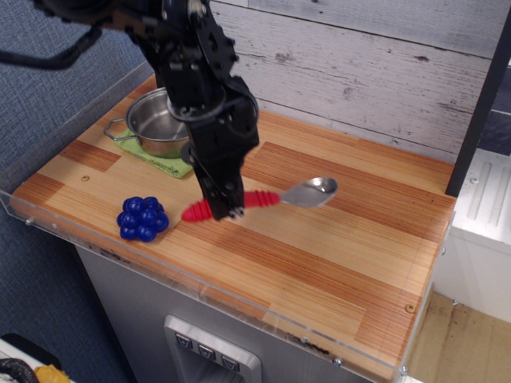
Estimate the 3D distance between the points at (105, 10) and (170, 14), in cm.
4.7
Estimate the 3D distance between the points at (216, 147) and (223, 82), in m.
0.05
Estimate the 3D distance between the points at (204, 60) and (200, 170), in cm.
11.5
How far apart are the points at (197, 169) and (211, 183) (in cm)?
4.0
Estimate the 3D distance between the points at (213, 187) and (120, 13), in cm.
15.6
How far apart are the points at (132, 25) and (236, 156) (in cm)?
12.9
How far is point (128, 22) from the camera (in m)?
0.24
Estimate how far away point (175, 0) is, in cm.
24.5
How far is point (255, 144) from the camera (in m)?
0.35
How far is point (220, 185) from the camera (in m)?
0.33
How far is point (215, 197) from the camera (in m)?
0.36
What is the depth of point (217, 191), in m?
0.35
